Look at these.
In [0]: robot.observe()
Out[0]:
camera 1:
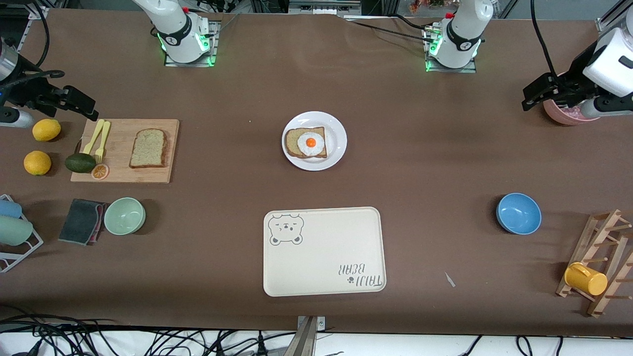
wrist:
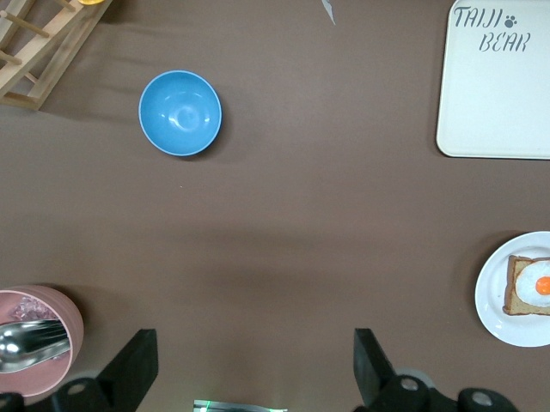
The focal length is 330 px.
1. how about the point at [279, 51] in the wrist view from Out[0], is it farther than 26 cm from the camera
Yes.
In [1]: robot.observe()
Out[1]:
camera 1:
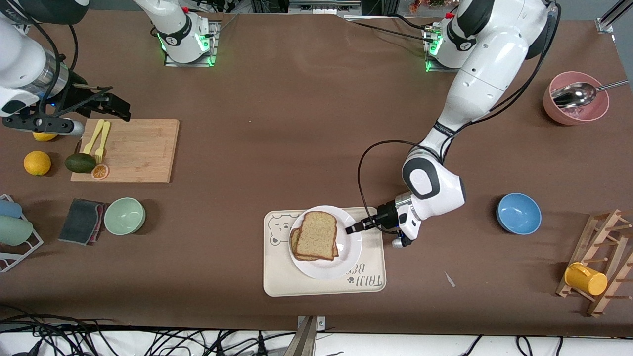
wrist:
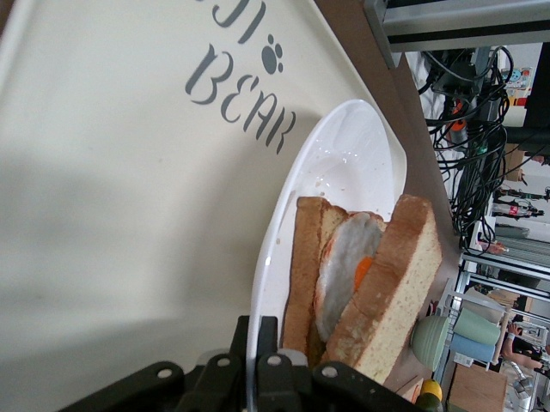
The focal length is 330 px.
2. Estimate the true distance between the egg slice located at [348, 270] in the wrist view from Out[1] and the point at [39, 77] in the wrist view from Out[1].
Estimated: 16.5 cm.
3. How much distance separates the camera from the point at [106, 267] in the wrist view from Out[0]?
Roughly 63.7 cm.
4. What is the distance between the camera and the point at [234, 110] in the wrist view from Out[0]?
Looks like 58.6 cm.
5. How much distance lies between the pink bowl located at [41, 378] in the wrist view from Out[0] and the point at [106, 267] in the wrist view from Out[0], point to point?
I get 22.7 cm.
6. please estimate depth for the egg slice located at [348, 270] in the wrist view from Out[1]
About 19.4 cm.
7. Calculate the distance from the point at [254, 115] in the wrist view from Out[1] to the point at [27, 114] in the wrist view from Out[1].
About 10.6 cm apart.
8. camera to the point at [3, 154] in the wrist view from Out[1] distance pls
Somewhere near 9.8 cm.
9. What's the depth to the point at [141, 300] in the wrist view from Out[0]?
About 64.7 cm from the camera.
